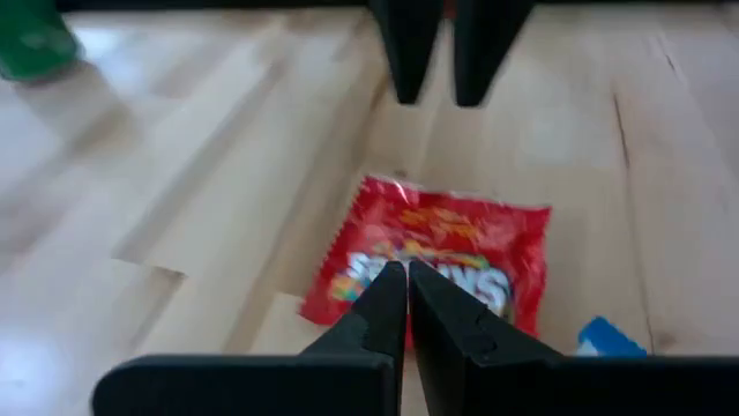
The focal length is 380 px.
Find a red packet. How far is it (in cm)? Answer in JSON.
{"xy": [476, 236], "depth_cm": 14.4}
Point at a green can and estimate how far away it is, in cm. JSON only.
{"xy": [39, 47], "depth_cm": 28.7}
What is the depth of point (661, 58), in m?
0.225
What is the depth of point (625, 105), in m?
0.199
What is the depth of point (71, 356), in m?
0.140
